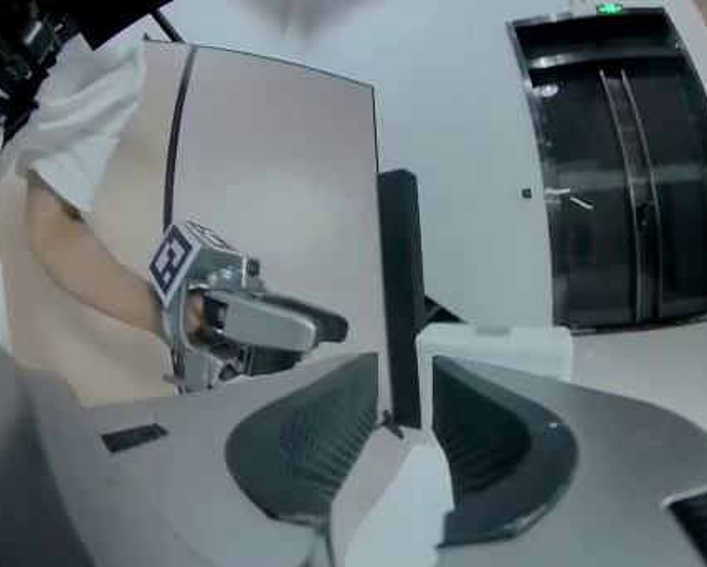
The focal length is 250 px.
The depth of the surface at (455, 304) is 2.38m.
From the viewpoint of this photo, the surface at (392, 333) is 1.23m away.
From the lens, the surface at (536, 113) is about 1.54m away.
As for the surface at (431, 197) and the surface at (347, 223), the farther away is the surface at (431, 197).
